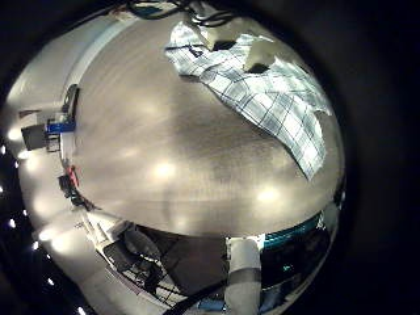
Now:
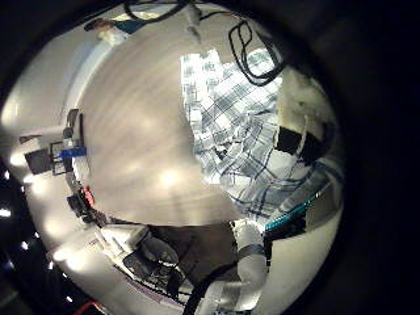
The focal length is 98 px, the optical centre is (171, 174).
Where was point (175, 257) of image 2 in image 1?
[157, 253]
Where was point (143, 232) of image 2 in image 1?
[128, 222]
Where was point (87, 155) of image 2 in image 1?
[75, 132]
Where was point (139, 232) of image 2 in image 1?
[124, 222]
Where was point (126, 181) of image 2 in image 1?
[106, 164]
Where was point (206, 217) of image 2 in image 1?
[197, 226]
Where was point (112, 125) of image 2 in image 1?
[102, 97]
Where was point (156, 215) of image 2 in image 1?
[135, 212]
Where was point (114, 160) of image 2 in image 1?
[97, 138]
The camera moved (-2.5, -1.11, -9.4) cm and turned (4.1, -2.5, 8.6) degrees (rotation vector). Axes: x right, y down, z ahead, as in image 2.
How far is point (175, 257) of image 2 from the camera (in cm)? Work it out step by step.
In image 1: (157, 253)
Lens distortion: too large to triangulate
Depth by eye ≈ 93.4 cm
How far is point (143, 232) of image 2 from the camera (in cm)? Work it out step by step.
In image 1: (128, 222)
Lens distortion: too large to triangulate
Depth by eye ≈ 139.6 cm
